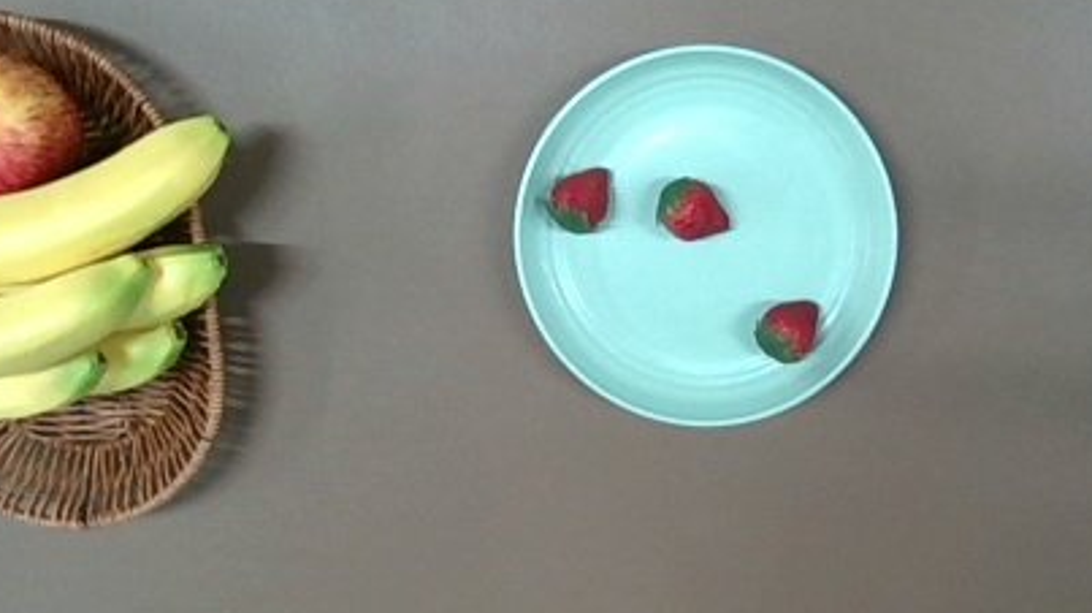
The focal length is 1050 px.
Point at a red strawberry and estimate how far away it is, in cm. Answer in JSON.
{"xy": [692, 215], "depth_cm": 53.4}
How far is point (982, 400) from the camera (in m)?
0.591
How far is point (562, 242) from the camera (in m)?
0.563
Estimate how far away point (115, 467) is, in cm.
60.1
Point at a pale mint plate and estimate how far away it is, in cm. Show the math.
Position in the image: (651, 313)
Edges: (705, 44), (705, 424)
Size in pixels = 424 - 44 = 380 px
True size: about 19.9 cm
Depth = focal length * true size / size in pixels = 1050 * 19.9 / 380 = 55.0 cm
